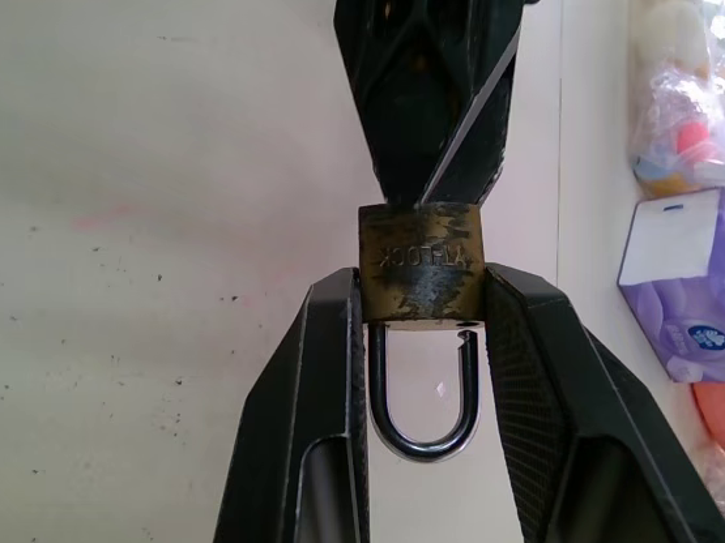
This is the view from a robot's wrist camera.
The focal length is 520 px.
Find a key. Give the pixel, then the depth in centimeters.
key not found
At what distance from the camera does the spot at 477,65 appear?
8.6 cm
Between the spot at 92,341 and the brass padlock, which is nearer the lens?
the brass padlock
